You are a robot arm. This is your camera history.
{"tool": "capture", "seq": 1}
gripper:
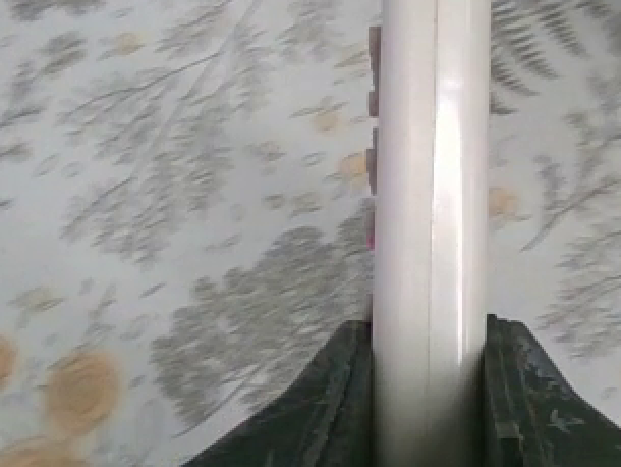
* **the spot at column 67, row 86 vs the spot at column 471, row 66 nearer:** spot at column 471, row 66
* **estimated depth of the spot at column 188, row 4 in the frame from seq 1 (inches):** 16
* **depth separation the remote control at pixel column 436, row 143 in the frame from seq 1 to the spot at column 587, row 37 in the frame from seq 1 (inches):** 10
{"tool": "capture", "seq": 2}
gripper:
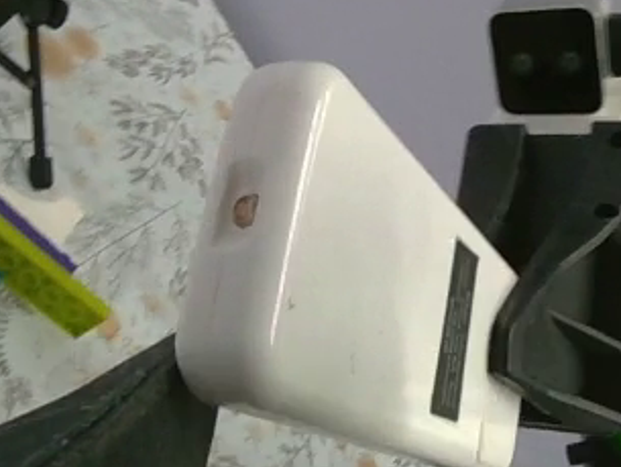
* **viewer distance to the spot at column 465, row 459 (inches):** 7
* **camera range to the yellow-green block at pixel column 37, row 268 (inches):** 21
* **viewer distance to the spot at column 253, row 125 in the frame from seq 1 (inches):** 15
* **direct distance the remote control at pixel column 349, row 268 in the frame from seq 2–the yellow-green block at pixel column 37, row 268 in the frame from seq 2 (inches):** 17
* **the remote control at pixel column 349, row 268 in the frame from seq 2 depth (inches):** 5
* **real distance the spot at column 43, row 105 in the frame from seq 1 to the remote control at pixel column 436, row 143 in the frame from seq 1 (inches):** 12
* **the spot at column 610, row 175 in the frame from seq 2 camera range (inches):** 10
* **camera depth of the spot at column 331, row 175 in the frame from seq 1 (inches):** 15
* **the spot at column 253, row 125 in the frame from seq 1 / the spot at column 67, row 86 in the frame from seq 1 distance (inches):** 3
